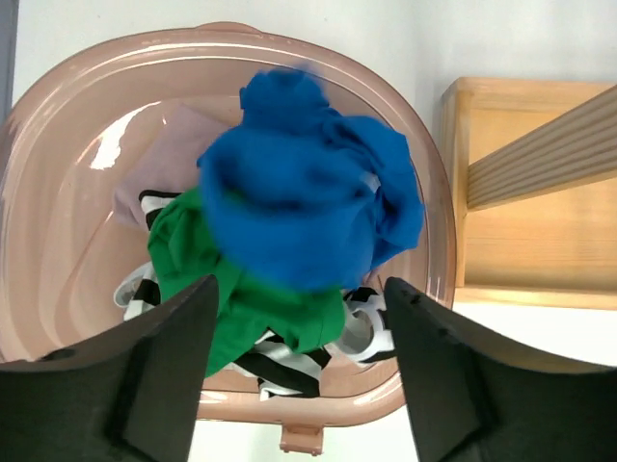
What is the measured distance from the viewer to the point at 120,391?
6.7 centimetres

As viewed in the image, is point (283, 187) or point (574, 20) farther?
point (574, 20)

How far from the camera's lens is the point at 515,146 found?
297 millimetres

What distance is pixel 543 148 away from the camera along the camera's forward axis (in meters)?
0.26

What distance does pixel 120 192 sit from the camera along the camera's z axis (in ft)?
1.35

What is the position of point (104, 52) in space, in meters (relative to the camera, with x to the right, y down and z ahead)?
(-0.194, -0.172, 0.351)

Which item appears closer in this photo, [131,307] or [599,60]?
[131,307]

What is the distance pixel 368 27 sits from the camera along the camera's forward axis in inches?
17.77

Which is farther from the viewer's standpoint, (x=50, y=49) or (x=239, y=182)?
(x=50, y=49)

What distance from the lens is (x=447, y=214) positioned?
1.093 feet

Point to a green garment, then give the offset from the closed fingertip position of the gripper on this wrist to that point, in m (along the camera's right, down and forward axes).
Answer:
(183, 260), offset (-0.101, 0.002, 0.157)

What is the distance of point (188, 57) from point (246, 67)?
2.23 inches

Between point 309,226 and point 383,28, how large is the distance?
316 millimetres

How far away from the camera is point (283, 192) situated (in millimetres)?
283

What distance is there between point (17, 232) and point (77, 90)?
5.84 inches

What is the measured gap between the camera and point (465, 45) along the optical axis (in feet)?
1.47

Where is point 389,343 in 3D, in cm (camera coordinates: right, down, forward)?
(6.8, 9.2, 31.7)

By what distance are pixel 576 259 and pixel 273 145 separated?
0.38 meters
